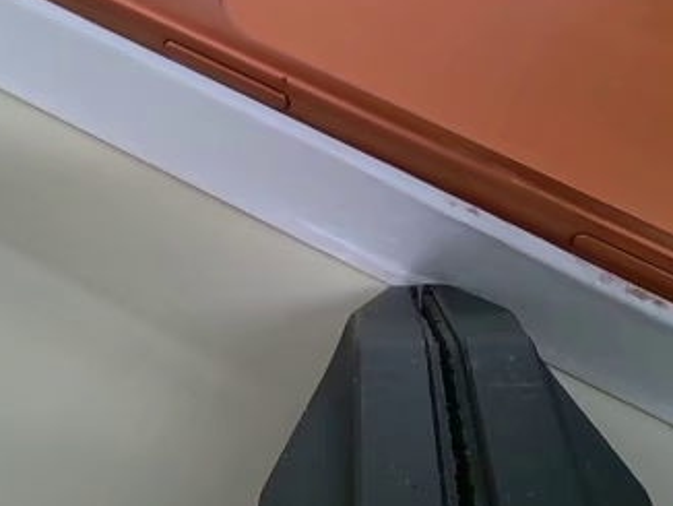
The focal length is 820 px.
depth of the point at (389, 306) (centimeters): 9.1
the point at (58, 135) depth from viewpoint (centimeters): 10.7
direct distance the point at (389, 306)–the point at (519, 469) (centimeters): 3.2
